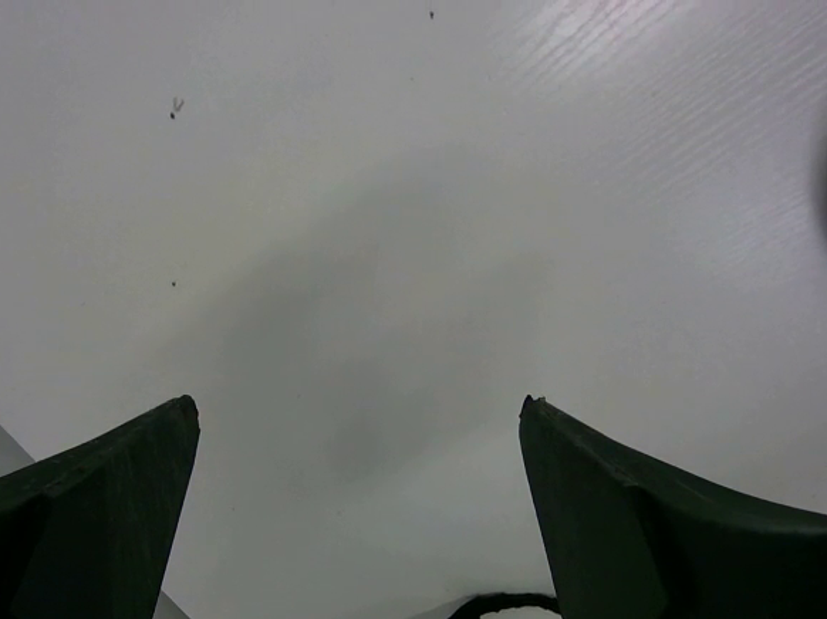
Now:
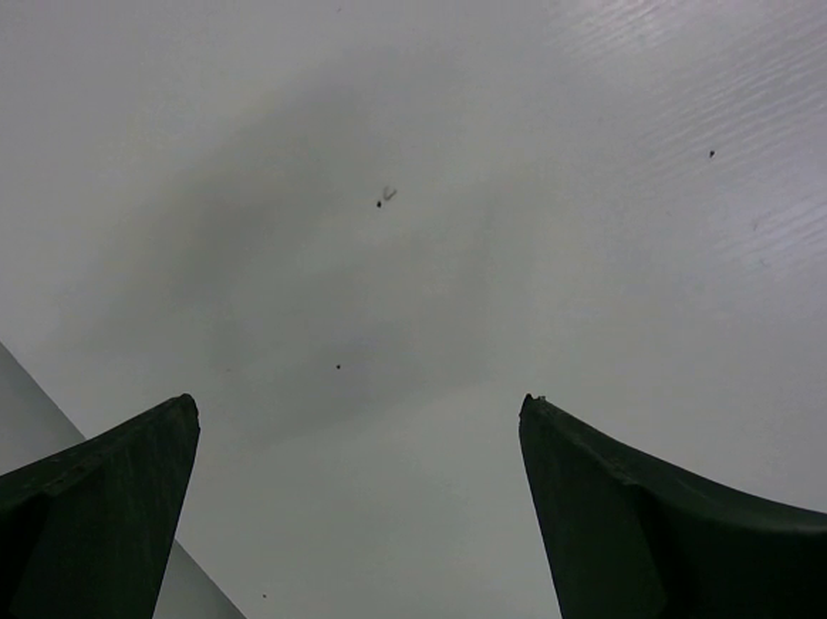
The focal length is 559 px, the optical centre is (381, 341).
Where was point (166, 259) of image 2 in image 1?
[12, 201]
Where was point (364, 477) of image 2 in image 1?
[221, 397]
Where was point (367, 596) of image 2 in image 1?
[254, 534]
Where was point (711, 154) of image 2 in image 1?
[428, 15]
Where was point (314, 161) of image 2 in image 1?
[112, 85]
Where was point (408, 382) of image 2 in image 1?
[235, 288]
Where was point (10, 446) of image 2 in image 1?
out of view
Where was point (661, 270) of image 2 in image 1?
[419, 133]
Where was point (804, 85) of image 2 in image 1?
out of view
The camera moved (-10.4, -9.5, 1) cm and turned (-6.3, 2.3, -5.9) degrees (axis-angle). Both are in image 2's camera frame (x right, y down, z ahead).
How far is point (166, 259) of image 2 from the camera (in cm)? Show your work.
Same point in image 1: (12, 201)
Lens distortion: small
Without the rotation = (12, 201) rotated by (6.3, -2.3, 5.9) degrees = (-16, 87)
Disparity in x = -16 - 166 = -182 px
Pixels from centre = -16 - 381 = -397 px
Depth = (focal length × move right - pixels from centre × move ahead) / disparity = (559 × (-10.4) - (-397) × 1) / (-182) = (-5813.6 - (-397)) / (-182) = -5416.6 / (-182) = 29.8 cm
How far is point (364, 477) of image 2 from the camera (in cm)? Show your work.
Same point in image 1: (221, 397)
Lens distortion: small
Without the rotation = (221, 397) rotated by (6.3, -2.3, 5.9) degrees = (195, 318)
Disparity in x = 195 - 364 = -169 px
Pixels from centre = 195 - 381 = -186 px
Depth = (focal length × move right - pixels from centre × move ahead) / disparity = (559 × (-10.4) - (-186) × 1) / (-169) = (-5813.6 - (-186)) / (-169) = -5627.6 / (-169) = 33.3 cm
